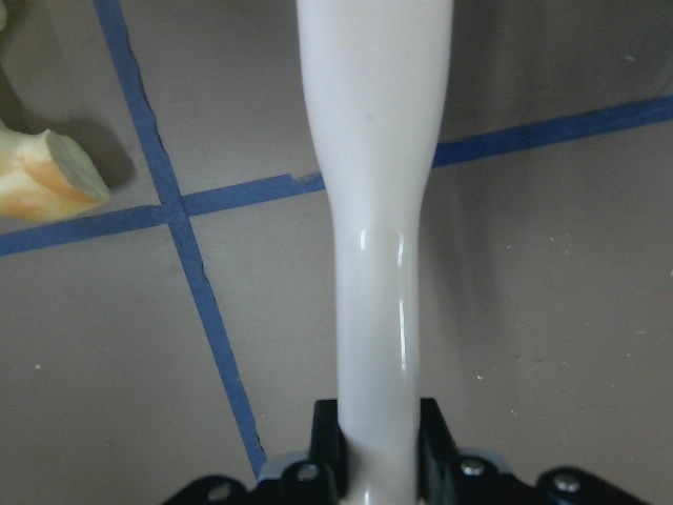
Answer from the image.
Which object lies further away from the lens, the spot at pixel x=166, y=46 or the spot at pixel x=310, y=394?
The spot at pixel x=310, y=394
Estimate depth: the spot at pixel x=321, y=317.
9 inches
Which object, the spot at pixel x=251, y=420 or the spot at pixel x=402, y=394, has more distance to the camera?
The spot at pixel x=251, y=420
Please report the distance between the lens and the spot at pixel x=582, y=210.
8 inches
